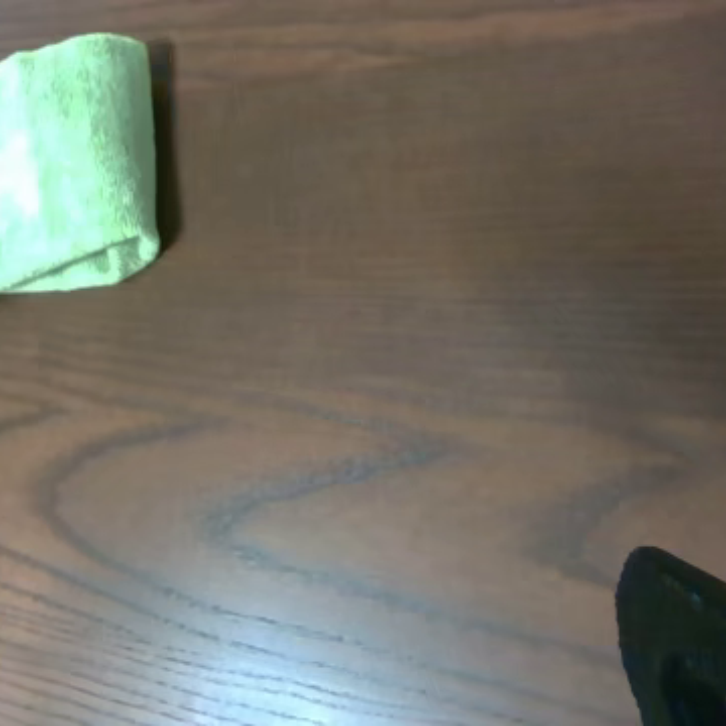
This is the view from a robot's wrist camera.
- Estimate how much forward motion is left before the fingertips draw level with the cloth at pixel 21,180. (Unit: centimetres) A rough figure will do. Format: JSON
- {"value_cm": 26}
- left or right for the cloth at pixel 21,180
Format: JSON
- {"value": "left"}
